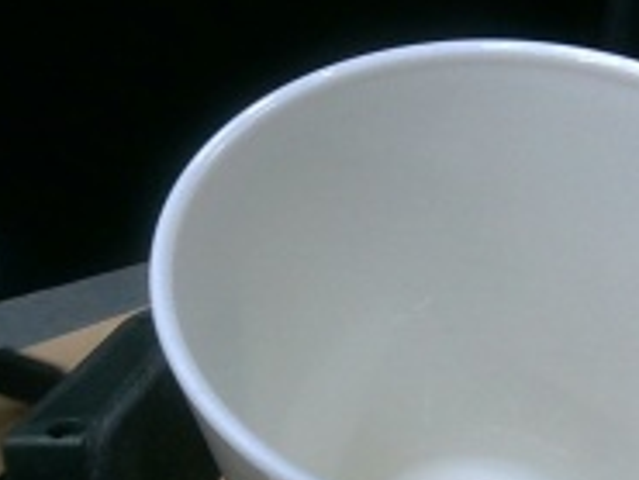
What's the depth to pixel 537,474? [cm]

Looks like 13.2 cm.

Compute the depth of pixel 554,395 in camera coordinates. [cm]

12.3 cm from the camera.

Measure how far pixel 409,391 and pixel 499,371 are from each other. [cm]

About 1.6 cm.

What's the distance between pixel 533,419 and pixel 537,474? [cm]

Approximately 1.2 cm.

How far apart are pixel 502,326 and pixel 554,395 in real space, point to point? [cm]

Estimated: 1.6 cm.

does pixel 547,467 exceed 7.9 cm in distance from the camera

Yes.

